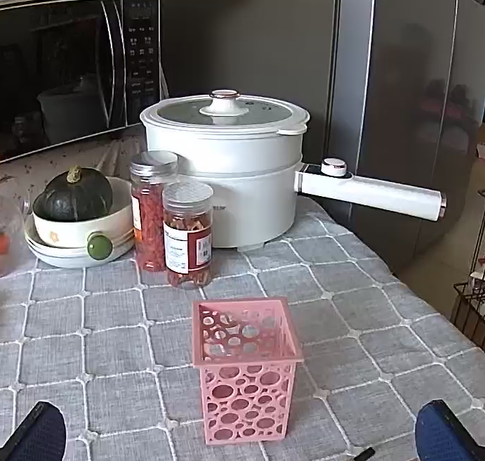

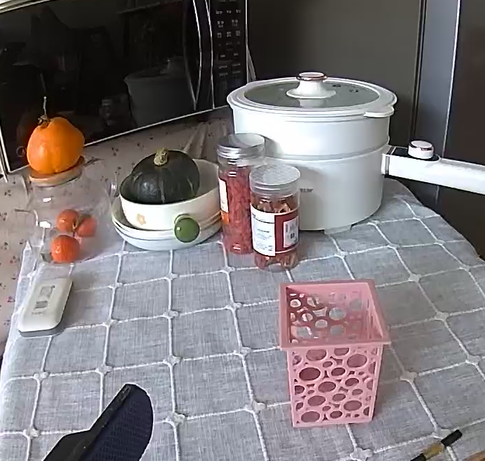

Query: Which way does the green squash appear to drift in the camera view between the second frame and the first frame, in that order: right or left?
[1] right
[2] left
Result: 2
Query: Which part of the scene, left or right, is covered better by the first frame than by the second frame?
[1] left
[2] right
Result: 2
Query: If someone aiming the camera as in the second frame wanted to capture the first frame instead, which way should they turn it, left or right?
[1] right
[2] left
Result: 1
